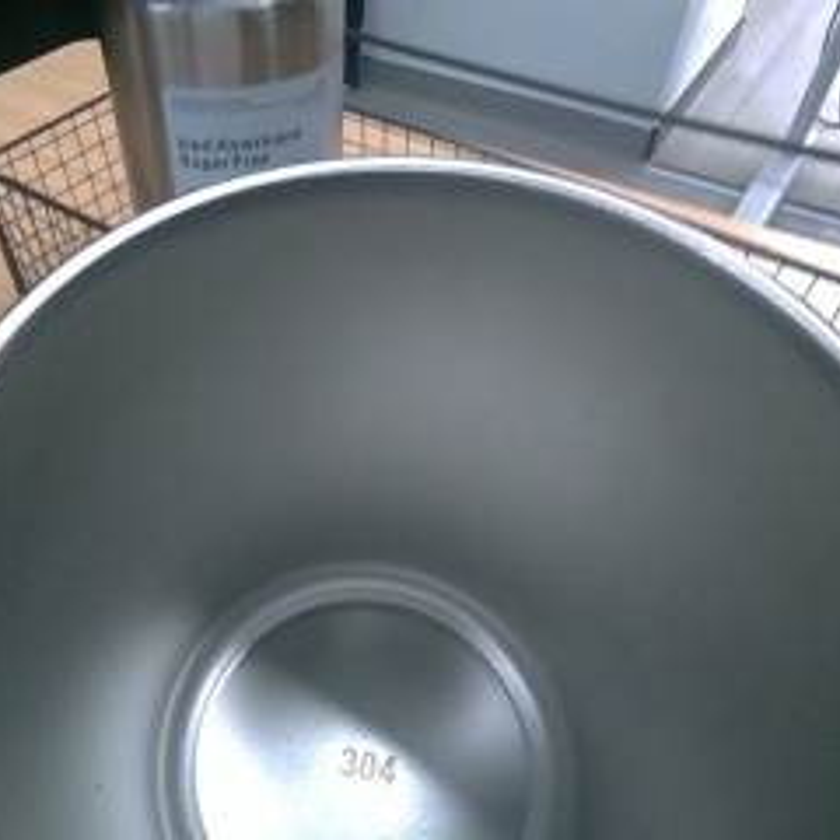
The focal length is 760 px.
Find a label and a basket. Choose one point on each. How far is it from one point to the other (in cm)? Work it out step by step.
Label: at (243, 131), depth ≈ 25.6 cm
Basket: at (78, 183), depth ≈ 47.5 cm
Gap in the image plane ≈ 13.7 cm
Depth gap = 47.5 − 25.6 = 21.9 cm
Total distance = √(gap in the image plane² + depth gap²) = √(13.7² + 21.9²) = 25.8 cm
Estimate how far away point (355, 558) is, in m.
0.12
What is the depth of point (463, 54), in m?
1.86
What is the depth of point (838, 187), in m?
1.67
